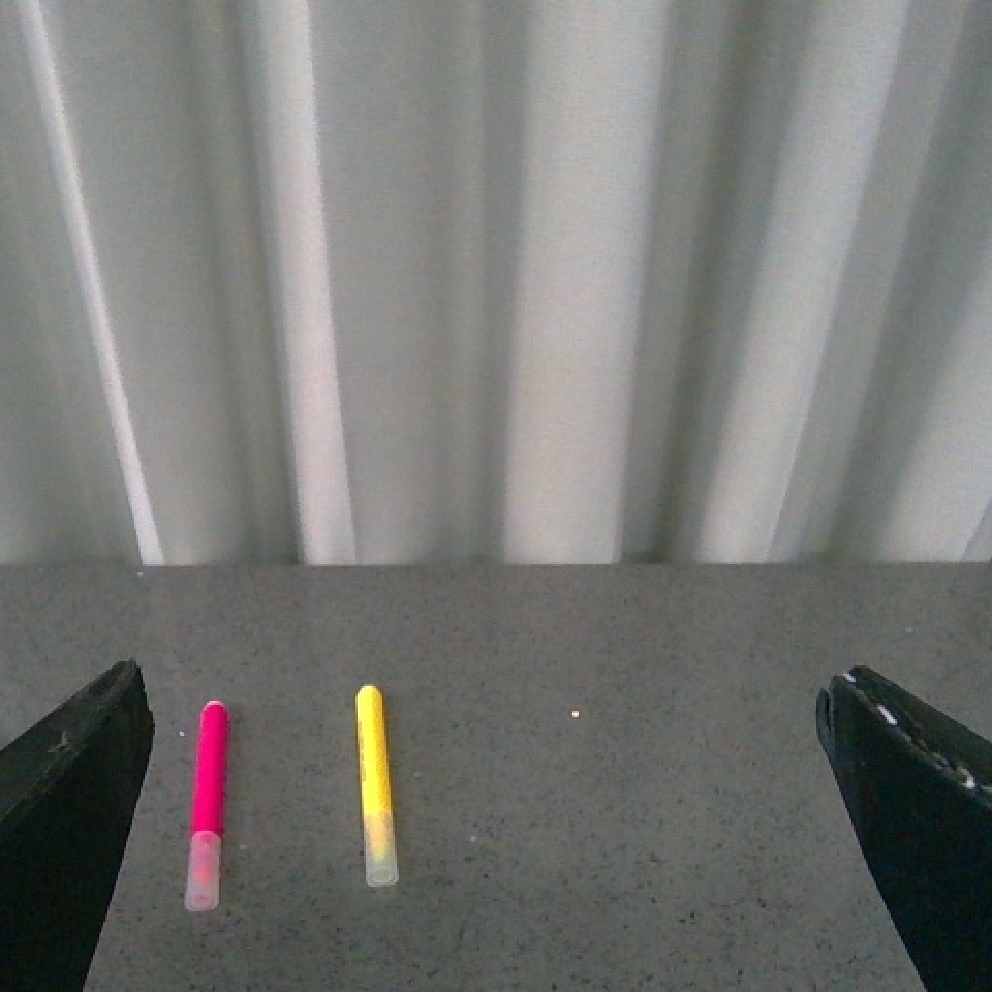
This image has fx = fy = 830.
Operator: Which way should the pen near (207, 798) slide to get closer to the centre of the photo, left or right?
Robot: Right.
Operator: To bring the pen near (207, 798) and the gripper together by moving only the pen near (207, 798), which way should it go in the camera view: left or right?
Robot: Right.
